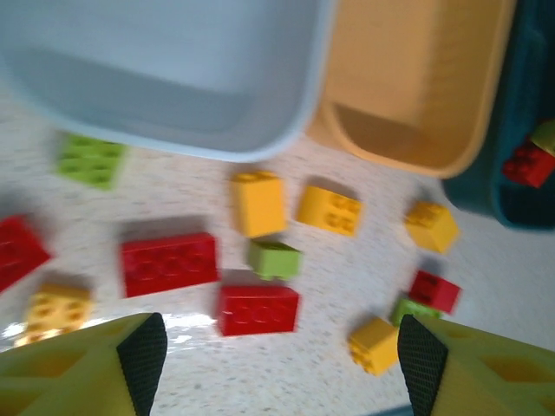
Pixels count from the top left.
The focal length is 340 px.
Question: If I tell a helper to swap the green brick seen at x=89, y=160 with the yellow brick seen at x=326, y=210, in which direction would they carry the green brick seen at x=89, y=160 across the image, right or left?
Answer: right

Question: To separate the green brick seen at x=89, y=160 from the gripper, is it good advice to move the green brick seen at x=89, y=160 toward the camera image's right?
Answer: no

